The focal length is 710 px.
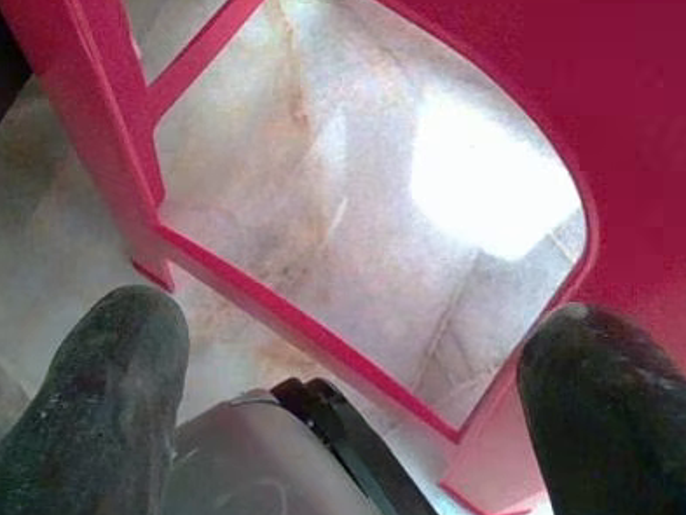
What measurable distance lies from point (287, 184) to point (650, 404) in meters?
0.538

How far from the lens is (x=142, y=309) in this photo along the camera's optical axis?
3.61 inches

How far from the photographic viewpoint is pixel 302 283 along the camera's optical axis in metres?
0.576

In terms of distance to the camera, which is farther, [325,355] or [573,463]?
[325,355]

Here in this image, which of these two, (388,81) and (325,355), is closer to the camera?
(325,355)

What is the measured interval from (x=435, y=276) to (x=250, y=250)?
152 mm

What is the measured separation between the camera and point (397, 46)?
635mm

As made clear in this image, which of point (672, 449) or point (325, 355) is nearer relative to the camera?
point (672, 449)

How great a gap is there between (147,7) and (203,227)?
210 mm

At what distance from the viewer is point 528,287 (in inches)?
22.57

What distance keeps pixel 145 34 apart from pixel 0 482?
62.5 cm

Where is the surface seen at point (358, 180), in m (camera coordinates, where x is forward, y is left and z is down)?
(0.601, -0.012, -0.064)

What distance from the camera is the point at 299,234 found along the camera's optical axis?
1.927 ft

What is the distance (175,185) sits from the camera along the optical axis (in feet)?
1.961

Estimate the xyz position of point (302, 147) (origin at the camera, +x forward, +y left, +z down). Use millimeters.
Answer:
(607, 35, -93)

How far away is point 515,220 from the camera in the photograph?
0.589 meters

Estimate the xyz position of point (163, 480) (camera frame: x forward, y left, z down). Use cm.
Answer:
(8.8, 2.3, 2.9)

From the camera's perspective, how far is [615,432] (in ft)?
0.241

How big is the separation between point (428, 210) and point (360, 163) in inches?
2.75

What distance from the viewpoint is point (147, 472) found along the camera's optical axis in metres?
0.074

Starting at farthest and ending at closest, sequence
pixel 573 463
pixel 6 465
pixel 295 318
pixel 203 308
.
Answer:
pixel 203 308 → pixel 295 318 → pixel 573 463 → pixel 6 465

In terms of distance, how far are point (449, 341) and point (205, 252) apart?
22.8cm

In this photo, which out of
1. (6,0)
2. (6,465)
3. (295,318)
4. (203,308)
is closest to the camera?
(6,465)
